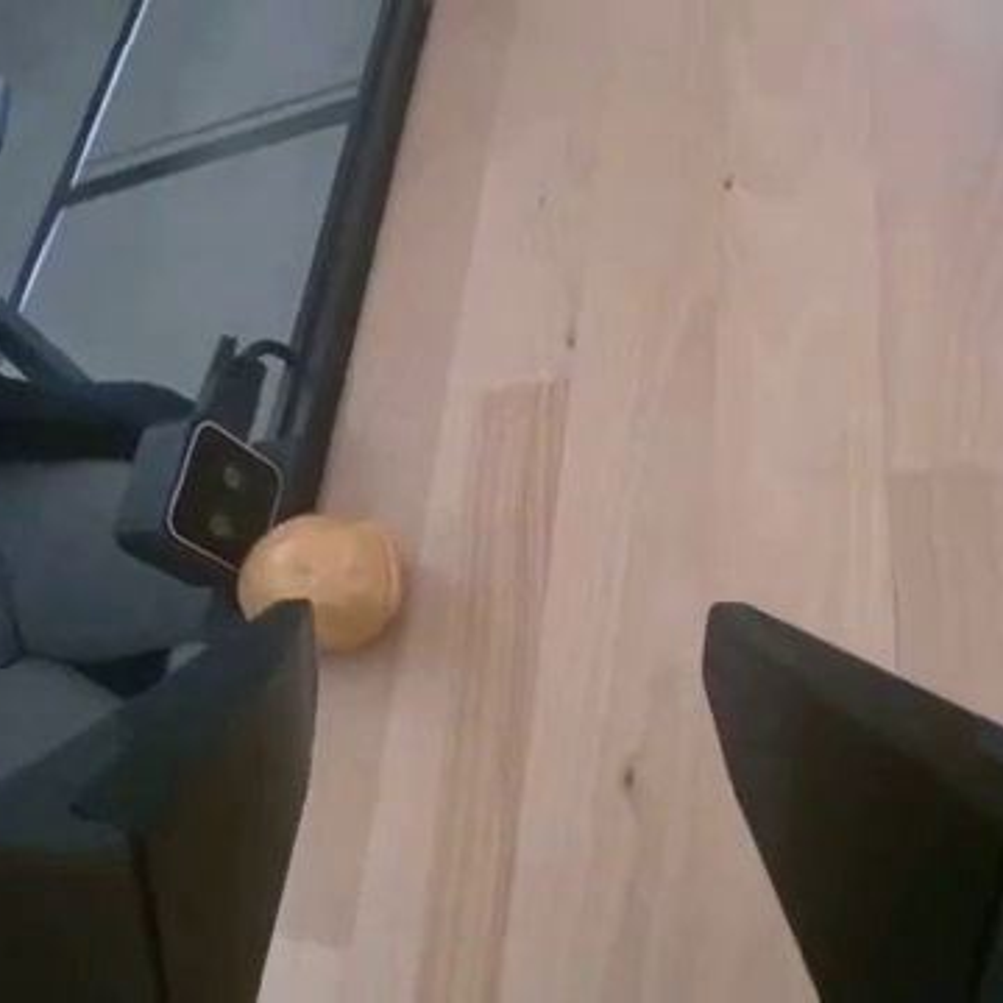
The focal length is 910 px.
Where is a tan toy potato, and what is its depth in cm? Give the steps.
Pixel: (324, 561)
Edges: (260, 544), (396, 609)
Size in the image = √((396 − 260)² + (609 − 544)²) = 151 px
True size ≈ 4.8 cm
Depth = focal length × true size ÷ size in the image = 910 × 4.8 ÷ 151 = 28.9 cm
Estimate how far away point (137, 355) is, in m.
1.99
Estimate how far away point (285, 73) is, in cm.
226.6
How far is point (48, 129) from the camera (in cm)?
287.2
